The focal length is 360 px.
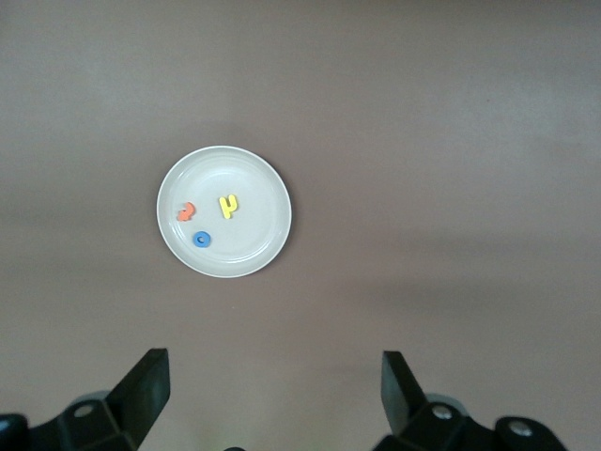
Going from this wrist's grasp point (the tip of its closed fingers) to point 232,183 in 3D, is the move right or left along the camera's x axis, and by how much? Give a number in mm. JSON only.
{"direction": "left", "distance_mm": 95}

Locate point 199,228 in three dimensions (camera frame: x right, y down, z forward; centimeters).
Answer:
(-16.0, 0.3, 56.2)

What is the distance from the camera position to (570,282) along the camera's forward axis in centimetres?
59.1

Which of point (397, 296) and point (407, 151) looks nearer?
point (407, 151)

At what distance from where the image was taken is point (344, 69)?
52.0 cm

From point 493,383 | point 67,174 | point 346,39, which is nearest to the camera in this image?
point 346,39

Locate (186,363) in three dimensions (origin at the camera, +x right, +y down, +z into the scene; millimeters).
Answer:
(-199, 233, 619)

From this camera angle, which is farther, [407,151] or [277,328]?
[277,328]

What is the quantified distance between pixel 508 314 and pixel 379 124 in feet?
1.249

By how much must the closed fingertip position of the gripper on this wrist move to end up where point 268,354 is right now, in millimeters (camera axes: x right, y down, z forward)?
(-48, 157, 452)

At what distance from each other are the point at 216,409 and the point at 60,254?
370 mm

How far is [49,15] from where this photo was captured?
0.503 m

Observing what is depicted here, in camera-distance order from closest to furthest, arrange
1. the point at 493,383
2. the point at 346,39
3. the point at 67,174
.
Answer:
the point at 346,39, the point at 67,174, the point at 493,383

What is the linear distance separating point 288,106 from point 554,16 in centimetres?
39.4

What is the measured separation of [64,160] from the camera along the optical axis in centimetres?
54.4

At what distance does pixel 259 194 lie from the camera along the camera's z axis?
1.801 feet

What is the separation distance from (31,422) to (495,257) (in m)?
0.849

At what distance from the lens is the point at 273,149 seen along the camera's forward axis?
1.781ft

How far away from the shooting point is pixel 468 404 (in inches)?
25.08

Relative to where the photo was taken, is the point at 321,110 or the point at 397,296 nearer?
the point at 321,110

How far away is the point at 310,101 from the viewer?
1.735 ft

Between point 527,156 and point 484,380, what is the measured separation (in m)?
0.383

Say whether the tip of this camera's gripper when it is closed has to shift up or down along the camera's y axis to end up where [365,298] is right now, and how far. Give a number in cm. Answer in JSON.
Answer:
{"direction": "down", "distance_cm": 5.7}

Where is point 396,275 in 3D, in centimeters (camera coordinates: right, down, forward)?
(15.1, 7.9, 58.6)

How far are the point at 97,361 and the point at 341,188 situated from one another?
507 mm

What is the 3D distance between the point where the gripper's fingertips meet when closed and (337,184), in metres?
0.415

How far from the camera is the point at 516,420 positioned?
0.099 m
